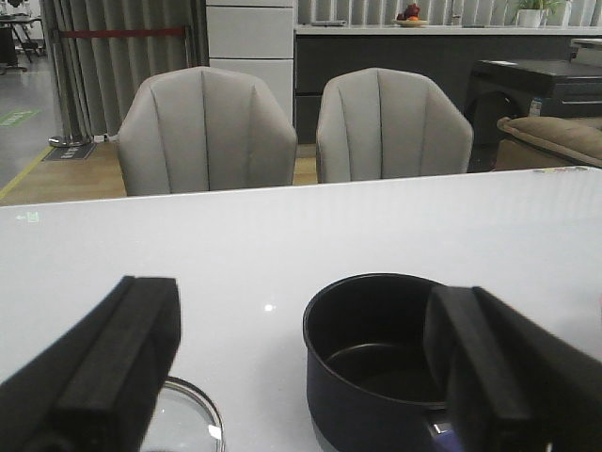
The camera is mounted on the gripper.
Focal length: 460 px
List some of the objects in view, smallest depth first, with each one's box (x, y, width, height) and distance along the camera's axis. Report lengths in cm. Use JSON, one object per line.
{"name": "glass pot lid", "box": [140, 377, 85, 75], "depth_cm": 40.9}
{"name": "black pot", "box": [303, 274, 141, 178], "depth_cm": 44.1}
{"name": "beige chair", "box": [119, 67, 177, 128], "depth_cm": 131.5}
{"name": "beige chair", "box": [316, 68, 157, 115], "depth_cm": 140.3}
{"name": "brown cushion", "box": [498, 117, 104, 50], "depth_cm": 157.2}
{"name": "beige chair", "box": [495, 117, 107, 53], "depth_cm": 173.6}

